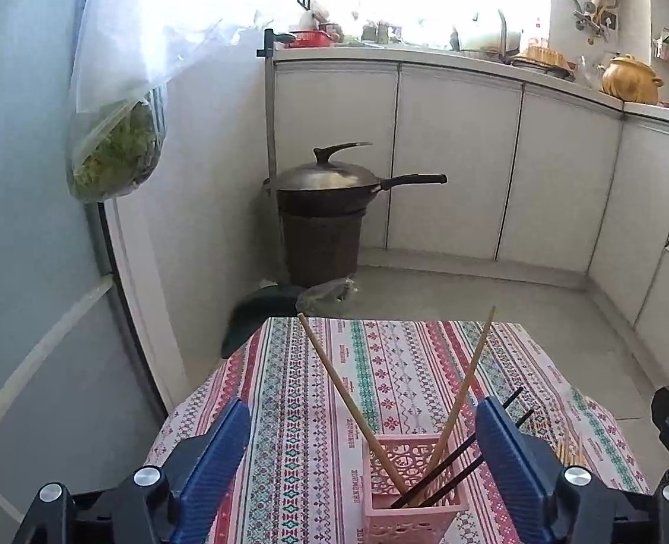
Camera distance of the surface at (468,178) (mm)?
Answer: 1144 mm
Where in the image do you see any white cabinets, and how far from the camera (in mm)?
Answer: (455,166), 1136 mm
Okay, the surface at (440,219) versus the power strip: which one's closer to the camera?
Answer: This photo doesn't show any power strip.
Depth of the pink basket from the viewer (mm)?
Answer: 217 mm
Depth estimate for the surface at (215,61), please. Use mm.
Answer: 706 mm
Point to a dark bin.
Answer: (321,249)
